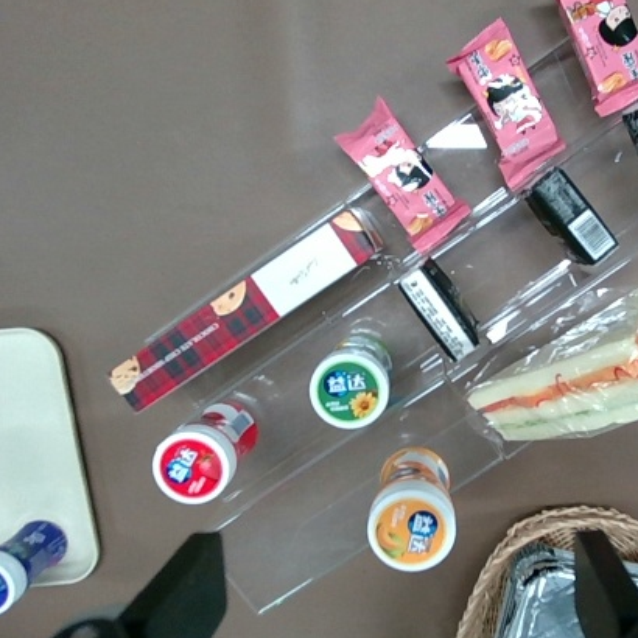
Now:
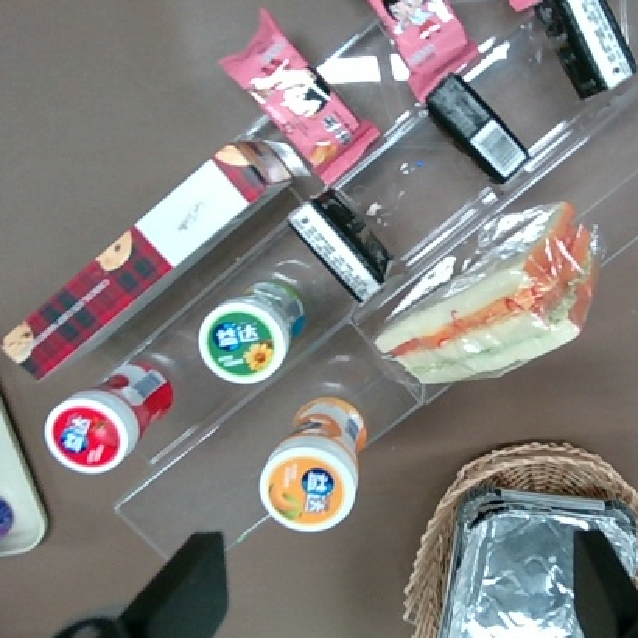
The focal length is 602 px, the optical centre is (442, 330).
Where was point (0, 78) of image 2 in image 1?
[127, 136]
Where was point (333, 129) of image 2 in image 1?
[432, 204]
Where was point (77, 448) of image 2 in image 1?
[180, 479]
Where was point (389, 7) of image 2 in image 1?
[493, 104]
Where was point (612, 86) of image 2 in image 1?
out of view
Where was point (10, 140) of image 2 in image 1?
[125, 190]
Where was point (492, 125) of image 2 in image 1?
[588, 214]
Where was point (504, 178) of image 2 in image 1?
[595, 260]
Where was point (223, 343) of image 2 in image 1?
[332, 389]
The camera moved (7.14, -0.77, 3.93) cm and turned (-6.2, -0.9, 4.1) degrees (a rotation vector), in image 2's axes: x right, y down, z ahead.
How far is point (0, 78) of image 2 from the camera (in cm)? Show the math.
Match in image 1: (127, 136)
Lens distortion: small
Corrected for the turn = (127, 136) rotated by (6.2, 0.9, -4.1) degrees = (111, 87)
Shift in x = 111 - 0 = 111 px
Pixels from centre = 111 - 442 = -331 px
Depth = (focal length · move right - pixels from centre · move ahead) / shift = (602 · 7.14 - (-331) · 3.93) / 111 = (4298.28 - (-1300.83)) / 111 = 5599.11 / 111 = 50.4 cm
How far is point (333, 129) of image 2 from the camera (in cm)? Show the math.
Match in image 1: (432, 204)
Lens distortion: small
Corrected for the turn = (432, 204) rotated by (6.2, 0.9, -4.1) degrees = (430, 135)
Shift in x = 430 - 333 = 97 px
Pixels from centre = 430 - 442 = -12 px
Depth = (focal length · move right - pixels from centre · move ahead) / shift = (602 · 7.14 - (-12) · 3.93) / 97 = (4298.28 - (-47.16)) / 97 = 4345.44 / 97 = 44.8 cm
